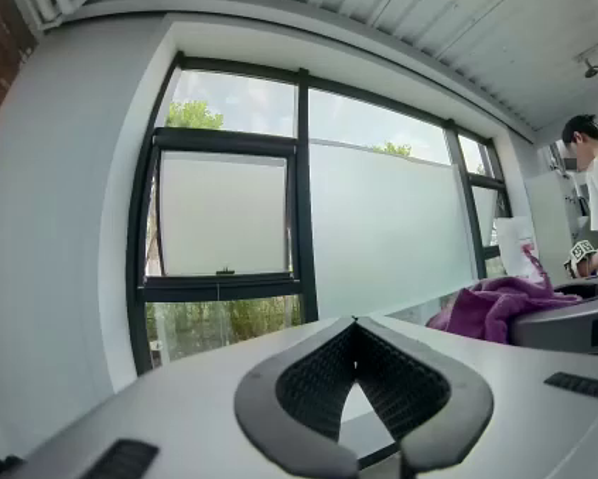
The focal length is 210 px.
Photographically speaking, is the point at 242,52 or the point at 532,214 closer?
the point at 242,52

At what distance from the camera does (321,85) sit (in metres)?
1.39

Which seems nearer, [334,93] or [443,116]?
[334,93]

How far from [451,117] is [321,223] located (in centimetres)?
191.6

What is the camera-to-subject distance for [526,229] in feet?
3.21

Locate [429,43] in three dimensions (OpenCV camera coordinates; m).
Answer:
(0.986, -1.640, 1.111)

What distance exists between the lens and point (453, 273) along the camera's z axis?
1.58m

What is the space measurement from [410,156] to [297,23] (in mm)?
1363

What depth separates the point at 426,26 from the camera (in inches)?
38.11

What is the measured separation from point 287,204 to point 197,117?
2.611 feet

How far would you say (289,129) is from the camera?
4.348ft

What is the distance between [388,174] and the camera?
148.3cm

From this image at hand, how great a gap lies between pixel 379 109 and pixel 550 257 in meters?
2.55

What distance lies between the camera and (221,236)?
128.8 centimetres

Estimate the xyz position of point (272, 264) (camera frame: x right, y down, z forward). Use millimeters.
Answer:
(-167, 158, 1355)

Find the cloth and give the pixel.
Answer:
(501, 308)

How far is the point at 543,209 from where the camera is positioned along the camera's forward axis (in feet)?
4.67
